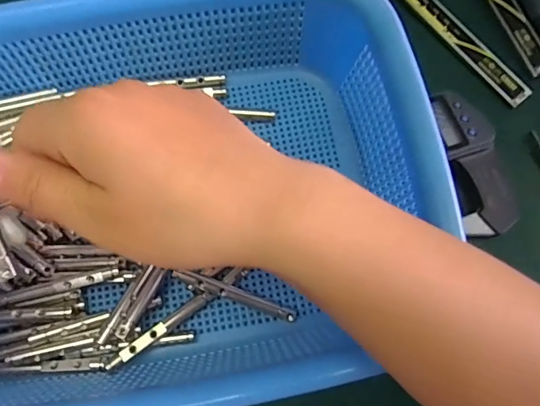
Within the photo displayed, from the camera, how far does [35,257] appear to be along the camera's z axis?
0.251 metres

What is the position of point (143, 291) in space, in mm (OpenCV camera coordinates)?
(-72, 50, 251)

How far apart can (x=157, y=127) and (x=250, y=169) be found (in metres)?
0.035

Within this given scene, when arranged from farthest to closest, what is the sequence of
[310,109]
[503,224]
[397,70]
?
[310,109] > [503,224] > [397,70]

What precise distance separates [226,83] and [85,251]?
0.458 ft

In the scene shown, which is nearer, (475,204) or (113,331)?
(113,331)

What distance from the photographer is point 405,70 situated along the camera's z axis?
0.760 ft

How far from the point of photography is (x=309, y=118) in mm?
297

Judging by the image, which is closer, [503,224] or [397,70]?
[397,70]

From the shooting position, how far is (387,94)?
244 millimetres

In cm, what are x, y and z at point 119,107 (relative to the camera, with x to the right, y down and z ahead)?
(-5.2, -3.3, 15.4)

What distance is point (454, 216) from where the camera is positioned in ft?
0.697

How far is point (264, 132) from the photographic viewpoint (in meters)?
0.294

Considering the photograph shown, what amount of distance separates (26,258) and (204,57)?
0.161 m

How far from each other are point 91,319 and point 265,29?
7.72 inches

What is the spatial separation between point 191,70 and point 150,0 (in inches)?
2.27

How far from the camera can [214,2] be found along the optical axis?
0.813 ft

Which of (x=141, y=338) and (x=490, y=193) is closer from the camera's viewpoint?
(x=141, y=338)

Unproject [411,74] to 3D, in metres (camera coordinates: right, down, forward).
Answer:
(0.069, -0.063, 0.229)

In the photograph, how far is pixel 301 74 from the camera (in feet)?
0.994

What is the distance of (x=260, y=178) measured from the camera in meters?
0.153

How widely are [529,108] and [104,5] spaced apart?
10.44 inches

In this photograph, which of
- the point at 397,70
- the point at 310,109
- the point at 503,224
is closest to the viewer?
the point at 397,70
